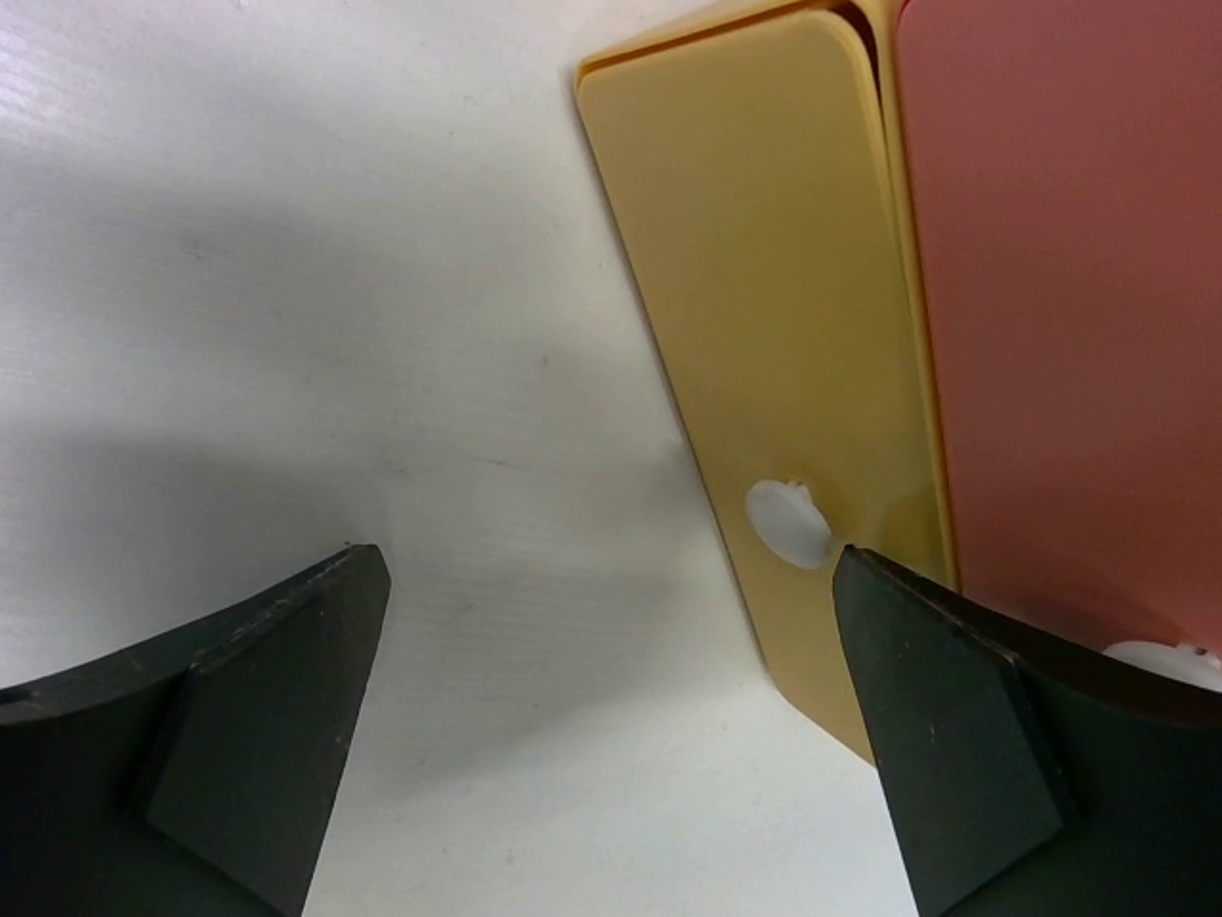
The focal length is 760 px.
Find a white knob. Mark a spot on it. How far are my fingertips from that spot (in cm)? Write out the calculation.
Where the fingertips would meet: at (604, 561), depth ≈ 14.9 cm
White knob: at (783, 514), depth ≈ 15.3 cm
Forward = object depth - fingertip depth = 15.3 - 14.9 = 0.4 cm
Right of the fingertips ≈ 3.6 cm
Down from the fingertips ≈ -0.9 cm
Distance = sqrt(forward^2 + right^2 + down^2) = sqrt(0.4^2 + 3.6^2 + (-0.9)^2) = 3.7 cm
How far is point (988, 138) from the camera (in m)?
0.081
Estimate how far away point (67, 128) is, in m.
0.106
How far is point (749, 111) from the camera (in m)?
0.106
